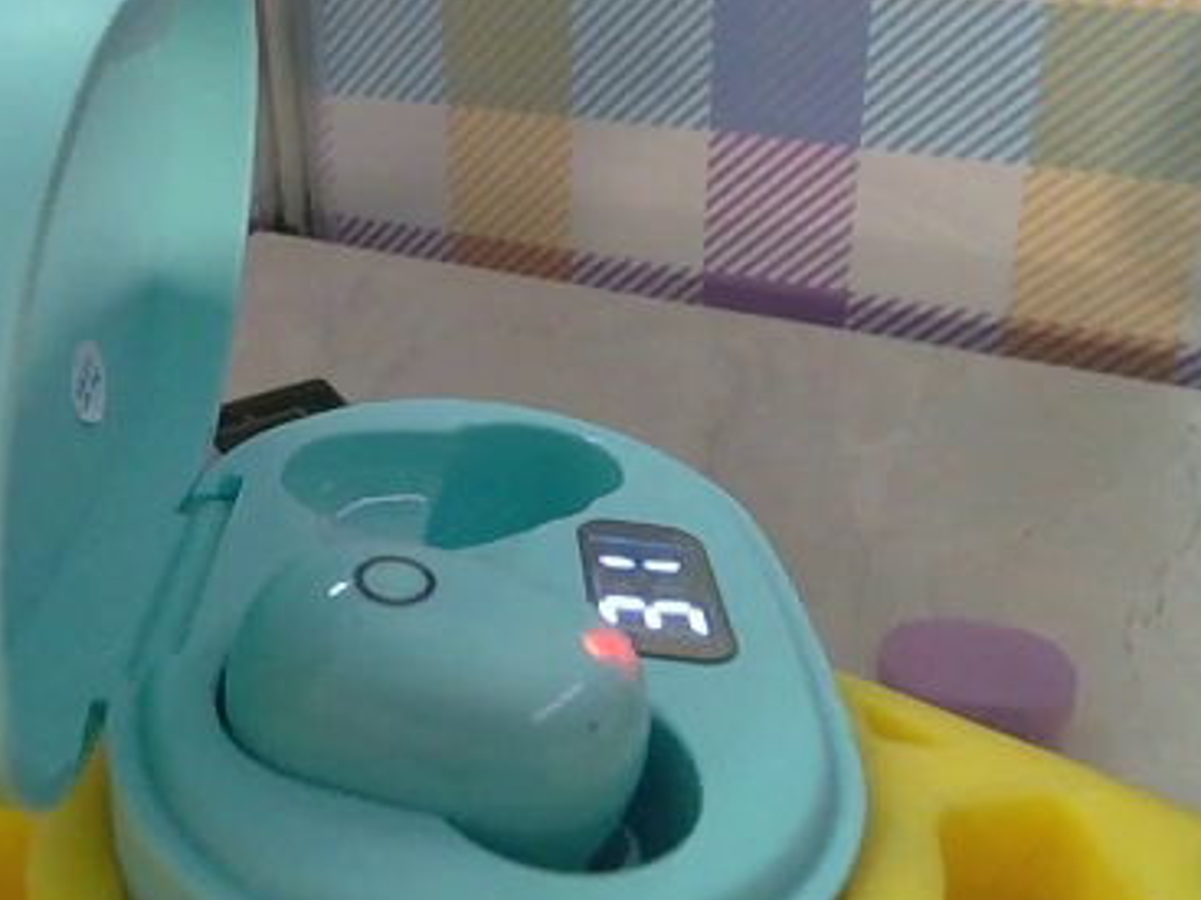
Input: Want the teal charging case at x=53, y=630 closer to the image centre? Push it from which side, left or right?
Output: left
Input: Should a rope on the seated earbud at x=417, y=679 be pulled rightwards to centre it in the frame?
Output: yes
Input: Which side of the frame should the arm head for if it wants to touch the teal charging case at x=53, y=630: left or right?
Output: left
